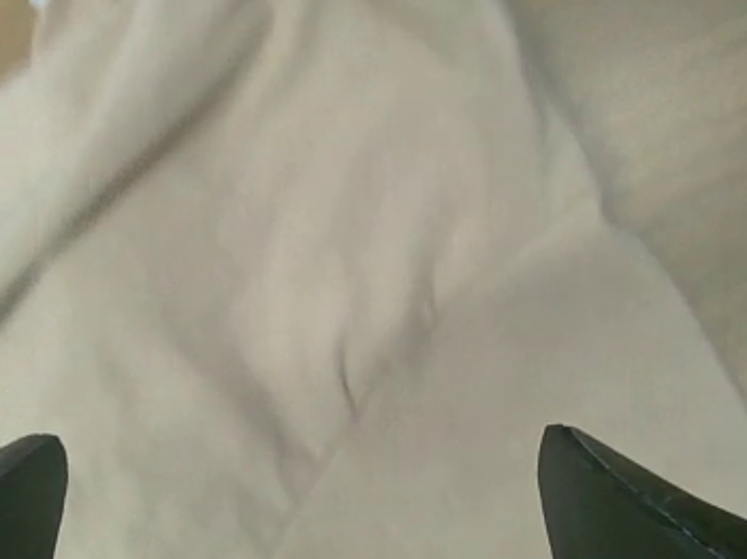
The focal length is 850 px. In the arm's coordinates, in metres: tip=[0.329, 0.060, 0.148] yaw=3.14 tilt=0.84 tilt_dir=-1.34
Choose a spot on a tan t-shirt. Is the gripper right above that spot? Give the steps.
Tan t-shirt: at (269, 240)
Where the gripper would land: (413, 377)
Error right in the picture ≈ -0.046 m
Error up in the picture ≈ 0.045 m
Picture right, in the arm's axes = (cos(yaw), sin(yaw)) = (cos(3.14), sin(3.14)) = (-1.000, 0.002)
Picture up, in the arm's axes = (-sin(yaw), cos(yaw)) = (-0.002, -1.000)
Move = error right · picture right + error up · picture up = -0.046 · (-1.000, 0.002) + 0.045 · (-0.002, -1.000) = (0.046, -0.045) m
New position = tip + move = (0.329, 0.060) + (0.046, -0.045) = (0.375, 0.015) m
Length of the move = √(0.046² + (-0.045)²) = 0.064 m
Lined up (within 0.02 m)? 0.064 ≥ 0.02, so no
